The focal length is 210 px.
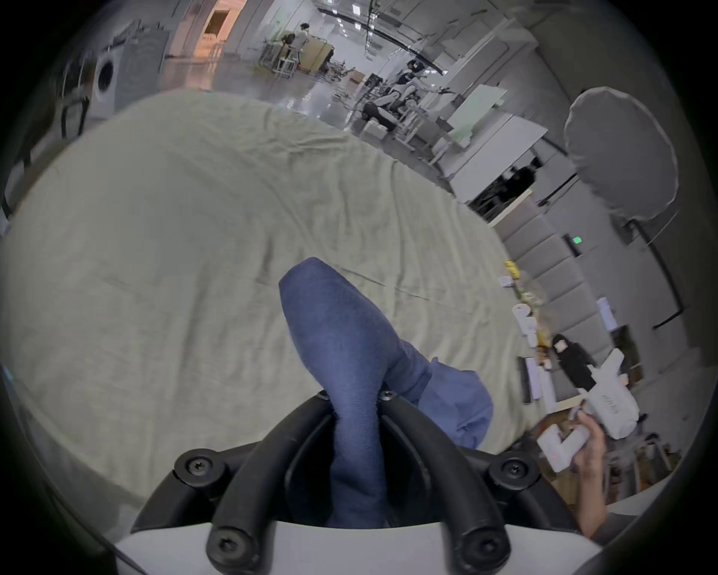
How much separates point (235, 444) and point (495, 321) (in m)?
0.716

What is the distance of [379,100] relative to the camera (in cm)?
284.3

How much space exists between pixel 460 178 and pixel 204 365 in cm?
381.7

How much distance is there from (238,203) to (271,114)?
56.0 centimetres

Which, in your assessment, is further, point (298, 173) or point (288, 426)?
point (298, 173)

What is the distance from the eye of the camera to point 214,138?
1.200ft

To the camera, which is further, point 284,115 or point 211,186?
point 284,115

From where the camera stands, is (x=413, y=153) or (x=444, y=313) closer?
(x=444, y=313)

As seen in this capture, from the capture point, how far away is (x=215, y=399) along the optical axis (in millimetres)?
179

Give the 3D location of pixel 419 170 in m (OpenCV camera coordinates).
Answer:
(0.928, -1.819, 2.888)

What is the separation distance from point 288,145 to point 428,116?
3.974 meters

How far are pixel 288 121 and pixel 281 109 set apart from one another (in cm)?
16.2

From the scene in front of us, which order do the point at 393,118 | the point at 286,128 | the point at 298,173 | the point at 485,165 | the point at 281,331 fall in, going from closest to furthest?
1. the point at 281,331
2. the point at 298,173
3. the point at 286,128
4. the point at 485,165
5. the point at 393,118

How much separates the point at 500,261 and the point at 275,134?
112.2cm

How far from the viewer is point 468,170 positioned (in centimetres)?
278.0

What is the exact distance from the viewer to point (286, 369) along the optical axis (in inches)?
9.44

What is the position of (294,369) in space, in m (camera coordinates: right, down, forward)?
(-0.081, 0.101, 0.244)

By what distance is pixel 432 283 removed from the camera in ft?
1.605

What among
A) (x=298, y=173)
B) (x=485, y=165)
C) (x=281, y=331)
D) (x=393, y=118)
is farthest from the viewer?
(x=393, y=118)

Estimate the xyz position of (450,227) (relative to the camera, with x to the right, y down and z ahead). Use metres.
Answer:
(0.357, -0.239, 0.761)

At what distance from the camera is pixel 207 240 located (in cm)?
25.9

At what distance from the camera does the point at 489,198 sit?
3246 mm

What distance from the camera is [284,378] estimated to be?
0.233m
